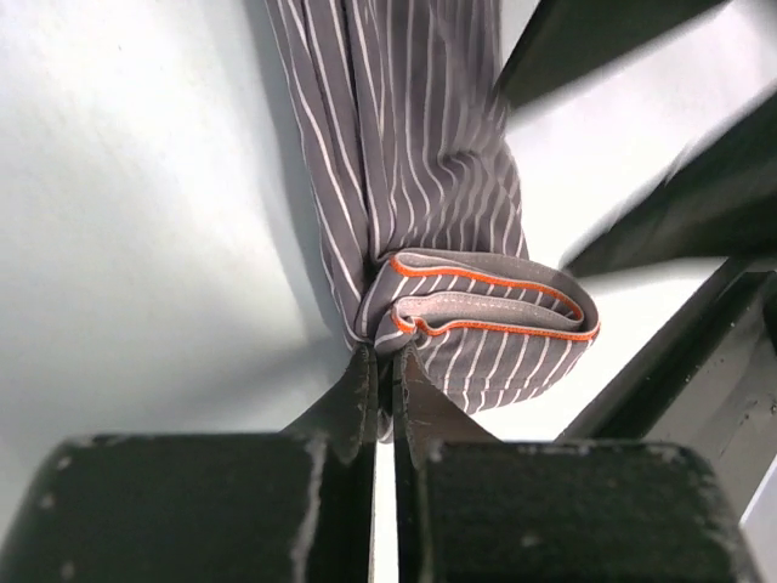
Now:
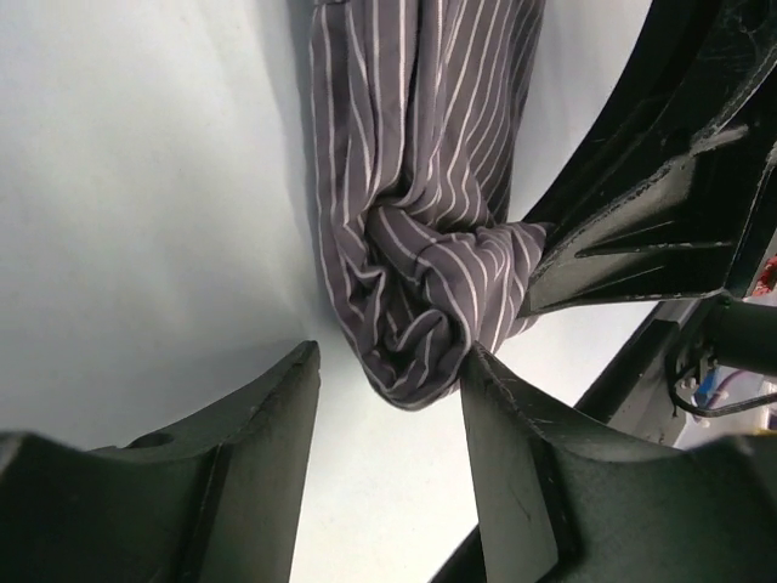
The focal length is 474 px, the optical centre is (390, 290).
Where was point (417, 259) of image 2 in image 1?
moved
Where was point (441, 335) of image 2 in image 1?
moved
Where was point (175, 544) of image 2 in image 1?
on the gripper
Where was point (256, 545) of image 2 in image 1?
on the gripper
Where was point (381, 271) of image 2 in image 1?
moved
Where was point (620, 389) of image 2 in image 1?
[706, 346]
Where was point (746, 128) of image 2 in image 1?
out of view
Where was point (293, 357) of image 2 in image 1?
on the gripper
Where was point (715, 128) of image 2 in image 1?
out of view
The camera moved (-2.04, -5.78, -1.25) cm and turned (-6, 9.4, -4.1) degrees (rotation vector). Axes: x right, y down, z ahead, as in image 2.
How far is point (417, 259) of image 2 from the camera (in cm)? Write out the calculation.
Same point in image 1: it moved, so can't triangulate
Depth ≈ 14.0 cm
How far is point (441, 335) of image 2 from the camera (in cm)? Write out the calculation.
Same point in image 1: it moved, so can't triangulate
Depth ≈ 14.0 cm
